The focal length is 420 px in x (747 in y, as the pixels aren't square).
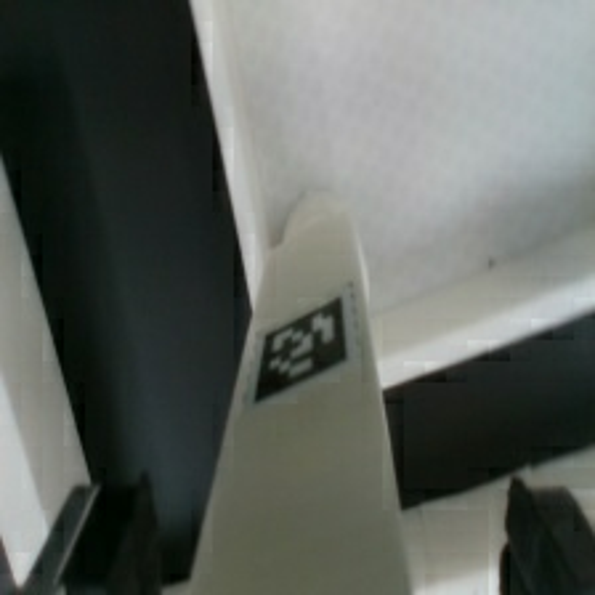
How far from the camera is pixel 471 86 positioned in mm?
163

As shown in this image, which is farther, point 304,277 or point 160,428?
point 160,428

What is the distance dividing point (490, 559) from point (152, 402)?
15.2 cm

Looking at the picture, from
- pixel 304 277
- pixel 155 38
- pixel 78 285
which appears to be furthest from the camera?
pixel 78 285

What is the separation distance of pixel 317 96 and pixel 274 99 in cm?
1.7

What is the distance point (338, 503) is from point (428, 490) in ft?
0.492

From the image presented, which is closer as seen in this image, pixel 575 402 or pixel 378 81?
pixel 378 81

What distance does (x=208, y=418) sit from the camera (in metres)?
0.195

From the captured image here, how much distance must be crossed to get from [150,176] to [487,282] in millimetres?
142

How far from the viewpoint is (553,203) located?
171mm

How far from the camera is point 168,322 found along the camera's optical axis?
0.186 m

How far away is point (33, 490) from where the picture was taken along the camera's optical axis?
0.167 m

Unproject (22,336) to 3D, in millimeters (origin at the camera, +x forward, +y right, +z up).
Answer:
(169, -112, -10)

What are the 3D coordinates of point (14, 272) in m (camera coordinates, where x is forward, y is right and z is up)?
(0.168, -0.114, 0.005)

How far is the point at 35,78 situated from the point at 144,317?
2.67 inches

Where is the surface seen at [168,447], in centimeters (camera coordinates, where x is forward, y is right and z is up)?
(19.9, -6.3, -4.1)

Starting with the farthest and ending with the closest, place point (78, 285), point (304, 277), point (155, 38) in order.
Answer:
point (78, 285), point (155, 38), point (304, 277)

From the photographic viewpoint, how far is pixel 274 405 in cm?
8.6

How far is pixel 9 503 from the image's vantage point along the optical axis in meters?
0.168

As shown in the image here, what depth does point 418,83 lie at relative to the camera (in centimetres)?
16.4

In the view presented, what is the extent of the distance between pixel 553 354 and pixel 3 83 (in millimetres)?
238

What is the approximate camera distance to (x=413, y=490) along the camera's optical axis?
200 millimetres
